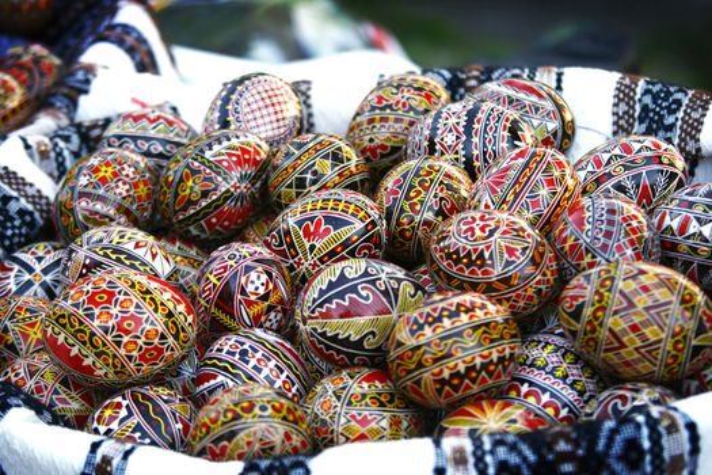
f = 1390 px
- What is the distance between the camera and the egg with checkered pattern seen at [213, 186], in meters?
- About 0.56 m.
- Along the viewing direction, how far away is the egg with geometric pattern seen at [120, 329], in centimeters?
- Looks like 49 cm.
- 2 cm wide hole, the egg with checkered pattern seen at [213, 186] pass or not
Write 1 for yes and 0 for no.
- 0
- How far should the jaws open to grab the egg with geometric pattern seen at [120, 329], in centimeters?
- About 4 cm.
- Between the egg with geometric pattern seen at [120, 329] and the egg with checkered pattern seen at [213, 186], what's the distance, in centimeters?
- It's about 9 cm.
